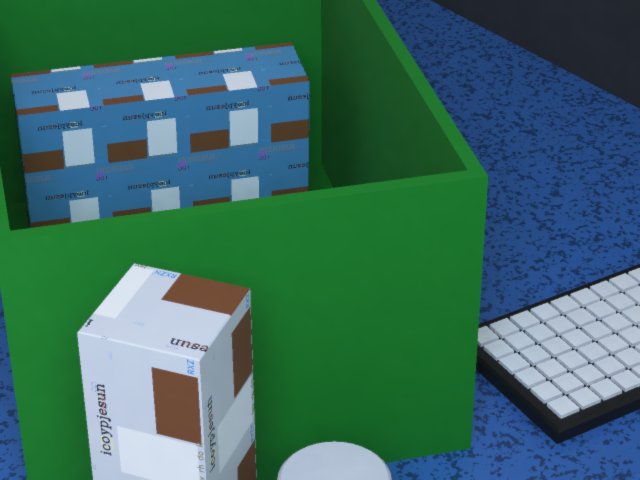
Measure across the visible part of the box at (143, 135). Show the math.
Actual size ≈ 22.2 cm
Endpoints: (19, 151), (308, 116)
Apparent size = sqrt((308 - 19)^2 + (151 - 116)^2) = 291 px
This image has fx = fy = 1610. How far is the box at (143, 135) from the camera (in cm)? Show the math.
Depth = focal length * actual size / apparent size = 1610 * 22.2 / 291 = 122.8 cm
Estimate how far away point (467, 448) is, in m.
1.109
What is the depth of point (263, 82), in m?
1.225
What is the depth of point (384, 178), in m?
1.205
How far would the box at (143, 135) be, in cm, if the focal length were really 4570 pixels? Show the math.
Depth = focal length * actual size / apparent size = 4570 * 22.2 / 291 = 348.6 cm
